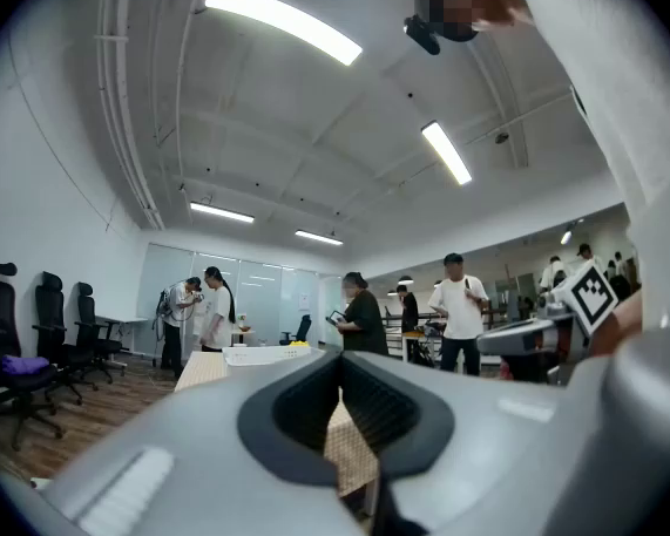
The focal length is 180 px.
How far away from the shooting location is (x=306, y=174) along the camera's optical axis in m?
3.21

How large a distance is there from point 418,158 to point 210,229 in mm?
4729

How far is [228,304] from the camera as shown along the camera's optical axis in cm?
182.2

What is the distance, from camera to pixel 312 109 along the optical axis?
1.96 meters

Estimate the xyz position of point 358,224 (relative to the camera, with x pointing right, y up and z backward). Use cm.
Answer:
(68.9, 127.3, -505.7)

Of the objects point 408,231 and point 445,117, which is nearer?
point 445,117

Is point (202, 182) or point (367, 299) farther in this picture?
point (202, 182)

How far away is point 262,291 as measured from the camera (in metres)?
4.06

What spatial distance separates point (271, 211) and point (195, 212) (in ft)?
6.18

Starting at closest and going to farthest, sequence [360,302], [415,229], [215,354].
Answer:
[215,354], [360,302], [415,229]

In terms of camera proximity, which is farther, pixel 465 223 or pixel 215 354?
pixel 465 223

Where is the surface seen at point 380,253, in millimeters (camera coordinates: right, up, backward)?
(1290, 395, -4885)

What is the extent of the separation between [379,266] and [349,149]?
123.85 inches

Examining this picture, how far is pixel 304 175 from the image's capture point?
3244 millimetres

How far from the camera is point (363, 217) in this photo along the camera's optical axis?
15.896 ft

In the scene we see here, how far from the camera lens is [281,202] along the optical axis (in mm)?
3683

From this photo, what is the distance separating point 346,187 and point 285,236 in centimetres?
219.2

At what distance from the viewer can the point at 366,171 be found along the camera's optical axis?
319.5 cm

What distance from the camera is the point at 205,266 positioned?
3.42 meters

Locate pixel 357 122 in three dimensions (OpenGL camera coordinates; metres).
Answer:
(0.337, 2.179, -2.180)

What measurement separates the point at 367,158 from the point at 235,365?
3.46 m

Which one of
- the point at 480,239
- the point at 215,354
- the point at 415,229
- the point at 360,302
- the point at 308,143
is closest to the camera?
the point at 215,354

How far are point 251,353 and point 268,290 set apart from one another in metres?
3.74
